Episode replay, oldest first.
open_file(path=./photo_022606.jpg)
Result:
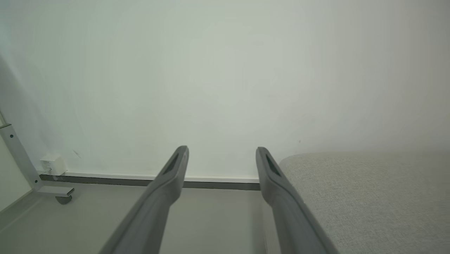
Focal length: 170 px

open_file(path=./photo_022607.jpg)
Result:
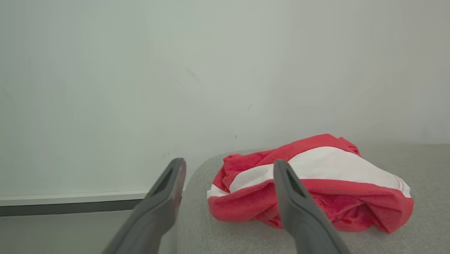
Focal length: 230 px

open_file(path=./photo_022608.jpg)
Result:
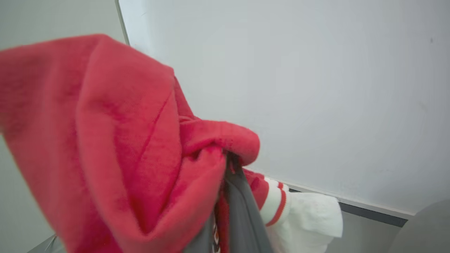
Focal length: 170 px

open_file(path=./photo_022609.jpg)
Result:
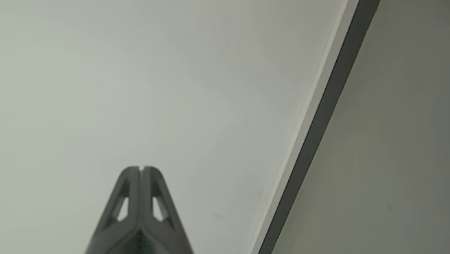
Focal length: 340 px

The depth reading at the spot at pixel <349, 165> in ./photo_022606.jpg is 37 cm.
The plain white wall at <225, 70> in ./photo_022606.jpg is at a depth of 60 cm.
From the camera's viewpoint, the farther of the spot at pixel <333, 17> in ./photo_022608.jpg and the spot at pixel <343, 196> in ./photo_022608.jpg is the spot at pixel <343, 196> in ./photo_022608.jpg.
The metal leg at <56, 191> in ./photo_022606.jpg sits 73 cm from the camera.
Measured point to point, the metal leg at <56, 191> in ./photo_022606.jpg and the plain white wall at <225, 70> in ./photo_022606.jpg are 89 cm apart.
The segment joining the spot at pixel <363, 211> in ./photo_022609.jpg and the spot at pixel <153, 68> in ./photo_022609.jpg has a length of 51 cm.
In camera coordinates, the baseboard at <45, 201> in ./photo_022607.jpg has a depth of 62 cm.
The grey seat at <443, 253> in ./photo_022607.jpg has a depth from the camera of 20 cm.
